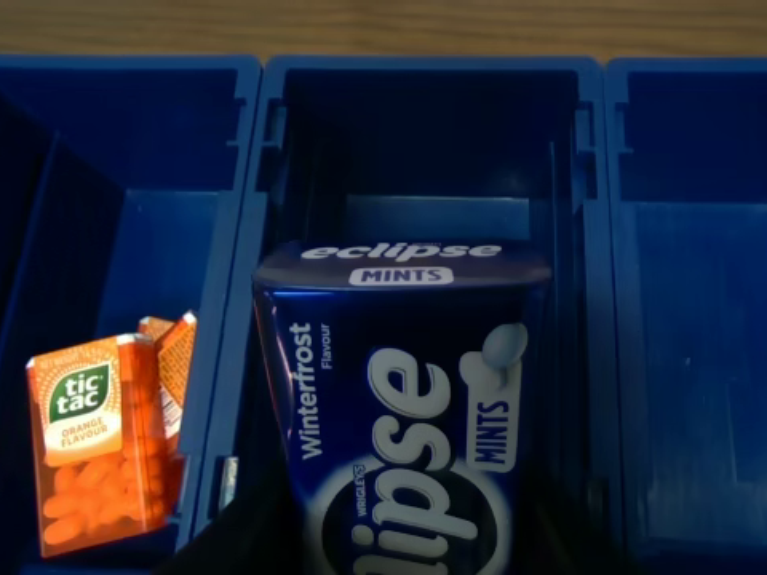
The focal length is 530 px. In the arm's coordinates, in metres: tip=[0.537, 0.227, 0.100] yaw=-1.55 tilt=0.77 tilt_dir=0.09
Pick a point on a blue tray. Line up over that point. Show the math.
Blue tray: pixel (430, 67)
Spot straight below the gripper: (428, 453)
Error right in the picture ≈ -0.004 m
Error up in the picture ≈ 0.107 m
Picture right, in the arm's axes = (cos(yaw), sin(yaw)) = (cos(-1.55), sin(-1.55)) = (0.021, -1.000)
Picture up, in the arm's axes = (-sin(yaw), cos(yaw)) = (1.000, 0.021)
Move = error right × picture right + error up × picture up = -0.004 × (0.021, -1.000) + 0.107 × (1.000, 0.021) = (0.107, 0.006) m
Target = tip + move = (0.537, 0.227) + (0.107, 0.006) = (0.644, 0.233) m
Length of the move = √(0.107² + 0.006²) = 0.107 m
Lined up before moving (within 0.02 m)? 0.107 ≥ 0.02, so no
